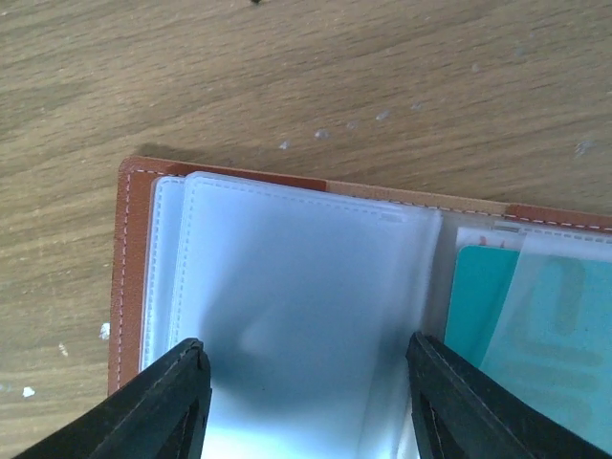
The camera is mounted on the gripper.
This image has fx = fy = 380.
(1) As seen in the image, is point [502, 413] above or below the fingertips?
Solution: Point [502, 413] appears below the fingertips in the image.
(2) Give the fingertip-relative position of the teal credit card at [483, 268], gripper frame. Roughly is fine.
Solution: It needs 42 millimeters to the right, 24 millimeters up and 6 millimeters forward.
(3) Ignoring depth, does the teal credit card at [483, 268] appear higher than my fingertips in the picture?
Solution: Yes.
